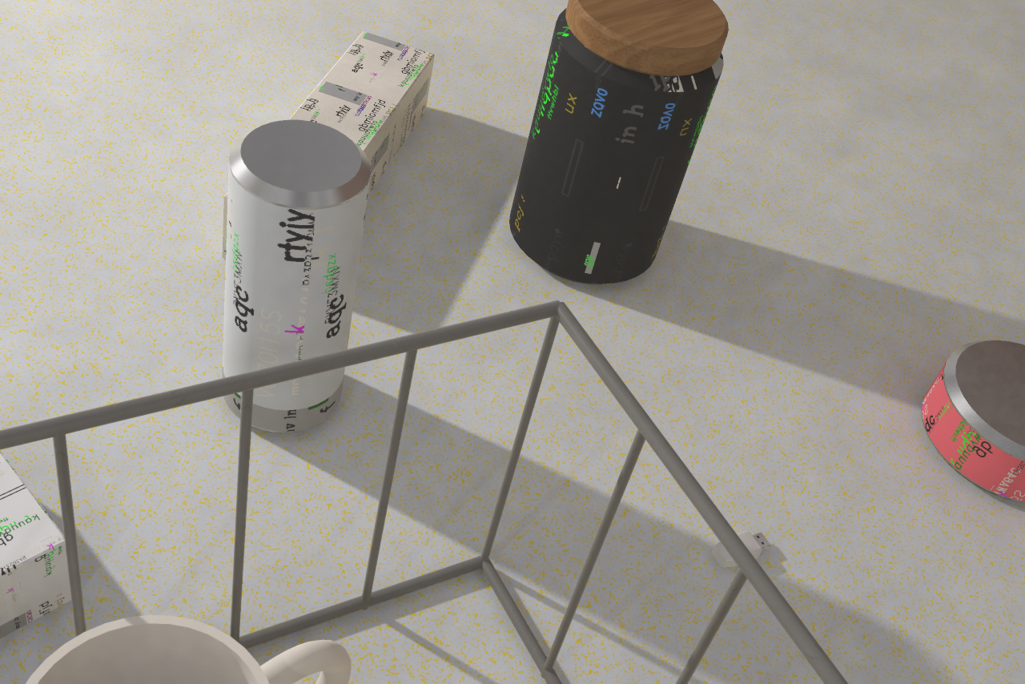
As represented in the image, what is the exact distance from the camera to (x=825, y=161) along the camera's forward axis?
77.1 centimetres

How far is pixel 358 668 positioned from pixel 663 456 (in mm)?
168

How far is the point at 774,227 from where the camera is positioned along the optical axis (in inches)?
27.90

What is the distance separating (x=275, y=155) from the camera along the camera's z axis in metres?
0.45

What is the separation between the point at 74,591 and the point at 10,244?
0.857 feet

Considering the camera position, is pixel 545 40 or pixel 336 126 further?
pixel 545 40

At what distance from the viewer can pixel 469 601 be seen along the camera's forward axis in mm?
484

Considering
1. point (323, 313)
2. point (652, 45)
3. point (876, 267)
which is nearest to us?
point (323, 313)

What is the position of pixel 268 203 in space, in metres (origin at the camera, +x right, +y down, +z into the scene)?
(-0.089, -0.050, 0.436)

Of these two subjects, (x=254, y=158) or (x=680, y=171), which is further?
(x=680, y=171)

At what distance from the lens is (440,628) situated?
0.47 m

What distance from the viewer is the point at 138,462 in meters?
0.50

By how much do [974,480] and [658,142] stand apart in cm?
22.5

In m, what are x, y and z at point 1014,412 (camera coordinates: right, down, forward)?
(0.242, 0.034, 0.576)

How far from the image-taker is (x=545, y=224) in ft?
2.02

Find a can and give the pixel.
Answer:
(291,263)

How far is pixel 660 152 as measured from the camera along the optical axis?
57.7 centimetres

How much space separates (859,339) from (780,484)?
127 millimetres
